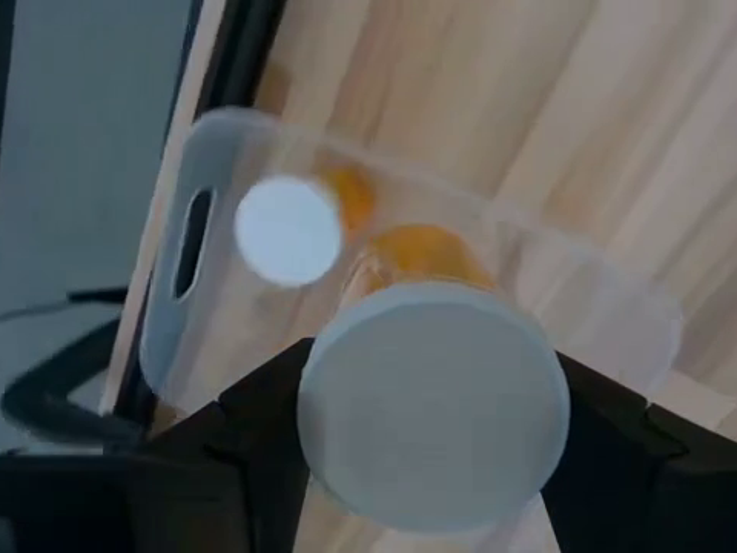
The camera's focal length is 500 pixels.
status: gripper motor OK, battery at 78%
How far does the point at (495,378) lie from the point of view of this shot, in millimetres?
It's about 75 mm away.

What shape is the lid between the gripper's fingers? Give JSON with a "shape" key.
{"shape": "round"}

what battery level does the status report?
Battery at 78%

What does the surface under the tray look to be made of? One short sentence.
It looks like light-coloured wood.

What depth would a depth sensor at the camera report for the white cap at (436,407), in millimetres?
The white cap at (436,407) sits about 77 mm away.

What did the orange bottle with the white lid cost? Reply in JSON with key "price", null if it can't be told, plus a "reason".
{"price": null, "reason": "can't tell the price from the photo"}

